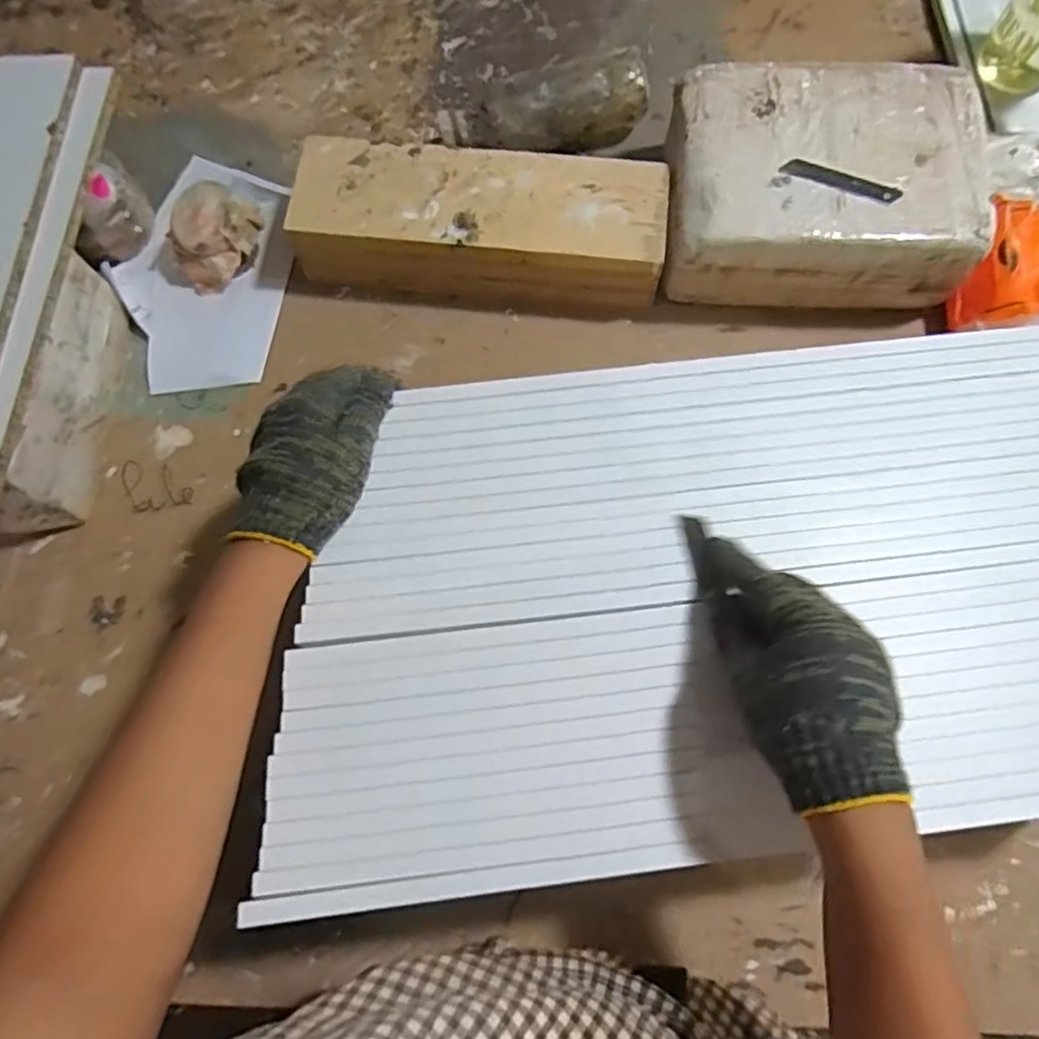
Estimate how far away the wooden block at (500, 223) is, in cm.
62.3
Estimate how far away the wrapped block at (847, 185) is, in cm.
61.4
